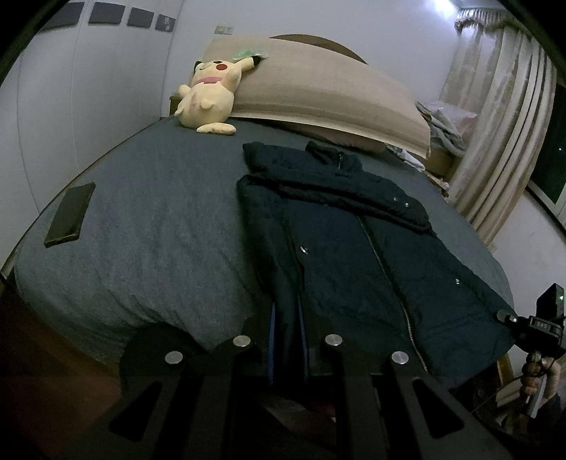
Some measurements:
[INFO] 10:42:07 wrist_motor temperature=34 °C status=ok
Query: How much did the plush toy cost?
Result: Can't tell from the photo
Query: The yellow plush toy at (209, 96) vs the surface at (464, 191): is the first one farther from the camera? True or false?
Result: false
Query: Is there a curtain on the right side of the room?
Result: Yes, a light-coloured curtain hangs on the right.
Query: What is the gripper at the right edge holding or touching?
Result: The edge of some dark fabric
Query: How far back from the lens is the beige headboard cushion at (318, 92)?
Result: It's 0.721m away.
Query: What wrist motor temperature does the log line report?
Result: 34 °C
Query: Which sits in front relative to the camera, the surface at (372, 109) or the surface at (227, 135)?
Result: Going with the surface at (227, 135).
